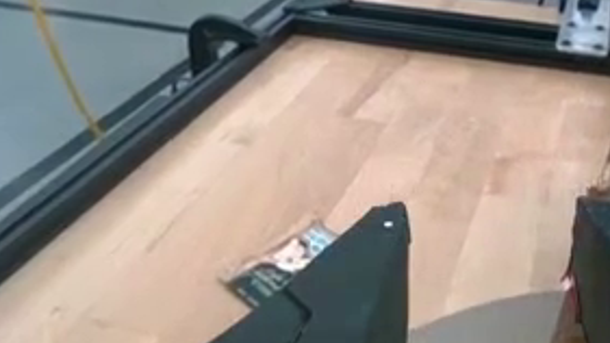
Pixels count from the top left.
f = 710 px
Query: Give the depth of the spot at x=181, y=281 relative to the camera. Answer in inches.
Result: It's 17.5 inches away.
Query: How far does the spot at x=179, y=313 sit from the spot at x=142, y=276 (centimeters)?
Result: I get 4.3 centimeters.
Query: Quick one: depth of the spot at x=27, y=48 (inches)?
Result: 115.3 inches or so.
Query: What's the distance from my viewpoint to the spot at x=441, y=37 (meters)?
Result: Estimated at 0.701 meters.
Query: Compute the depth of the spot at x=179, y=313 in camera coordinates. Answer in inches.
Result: About 16.6 inches.
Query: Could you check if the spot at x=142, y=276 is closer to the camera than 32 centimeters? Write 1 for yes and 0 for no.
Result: 0
